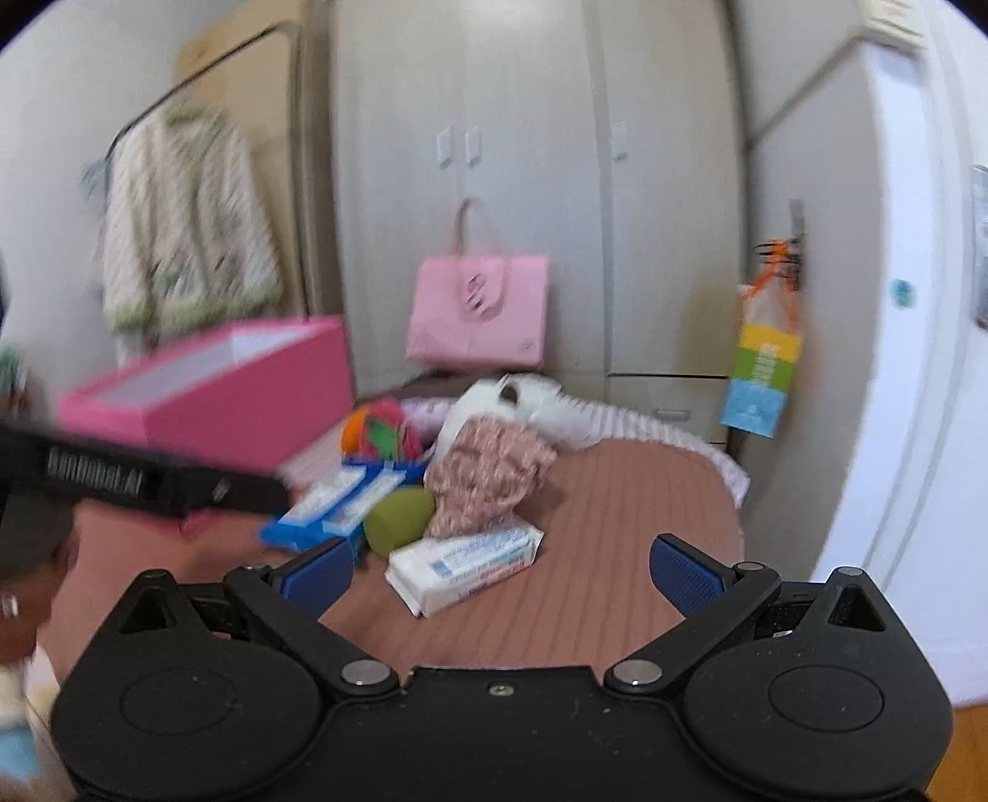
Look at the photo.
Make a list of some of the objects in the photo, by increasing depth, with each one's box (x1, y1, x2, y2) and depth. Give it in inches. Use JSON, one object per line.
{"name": "white toothpaste box", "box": [385, 518, 544, 617], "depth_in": 9.5}
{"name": "green ball", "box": [364, 487, 436, 558], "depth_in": 10.9}
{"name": "pink scrunchie", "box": [424, 416, 556, 539], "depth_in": 11.4}
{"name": "blue and white package", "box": [259, 465, 409, 559], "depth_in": 12.1}
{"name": "pink box", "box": [60, 318, 353, 472], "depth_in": 14.2}
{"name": "colorful paper bag", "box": [721, 242, 802, 437], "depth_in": 25.2}
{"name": "white wardrobe", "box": [331, 0, 745, 442], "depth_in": 36.0}
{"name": "white knitted cardigan", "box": [101, 109, 282, 337], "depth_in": 36.7}
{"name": "pink handbag", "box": [406, 197, 549, 368], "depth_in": 40.3}

